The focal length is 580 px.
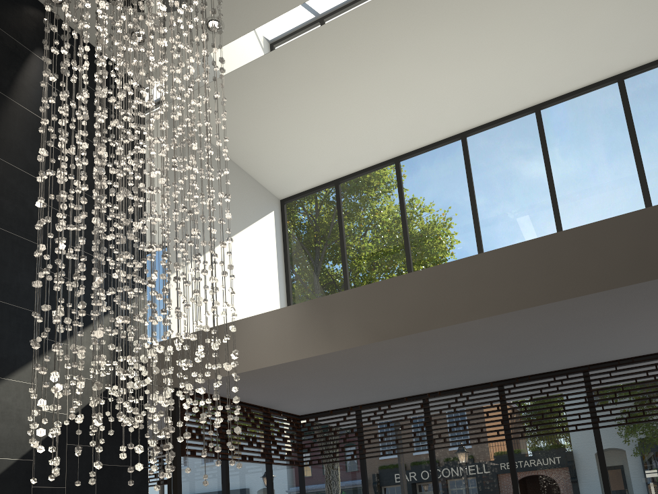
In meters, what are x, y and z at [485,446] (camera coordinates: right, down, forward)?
(1.71, 2.14, 6.05)

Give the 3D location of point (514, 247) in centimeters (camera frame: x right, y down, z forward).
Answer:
(134, 1, 434)

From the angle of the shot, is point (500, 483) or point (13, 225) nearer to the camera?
point (13, 225)

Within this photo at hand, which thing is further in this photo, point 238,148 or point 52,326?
point 238,148

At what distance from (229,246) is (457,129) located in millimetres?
3103

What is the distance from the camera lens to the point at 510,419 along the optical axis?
19.6 feet

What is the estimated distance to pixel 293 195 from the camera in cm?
856

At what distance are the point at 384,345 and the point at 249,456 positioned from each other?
2344 mm

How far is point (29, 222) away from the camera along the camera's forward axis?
182 inches

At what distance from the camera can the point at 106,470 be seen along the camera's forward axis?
4410 millimetres

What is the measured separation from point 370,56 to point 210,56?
5.17ft

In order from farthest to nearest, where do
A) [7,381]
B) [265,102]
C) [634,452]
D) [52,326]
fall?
[265,102] → [634,452] → [52,326] → [7,381]

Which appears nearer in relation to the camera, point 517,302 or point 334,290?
point 517,302

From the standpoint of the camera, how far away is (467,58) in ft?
21.6

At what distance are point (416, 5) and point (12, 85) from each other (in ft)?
11.6

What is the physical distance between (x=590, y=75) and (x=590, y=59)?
25cm

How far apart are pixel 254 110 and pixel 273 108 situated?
0.69ft

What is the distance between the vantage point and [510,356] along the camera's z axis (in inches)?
209

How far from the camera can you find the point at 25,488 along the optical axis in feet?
12.4

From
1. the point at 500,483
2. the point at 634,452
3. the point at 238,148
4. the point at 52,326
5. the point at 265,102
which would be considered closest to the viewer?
the point at 52,326

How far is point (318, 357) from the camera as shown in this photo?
15.8 ft

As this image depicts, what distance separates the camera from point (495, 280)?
4.31 metres

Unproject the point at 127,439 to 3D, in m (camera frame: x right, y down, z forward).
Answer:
(-1.72, 1.61, 4.71)
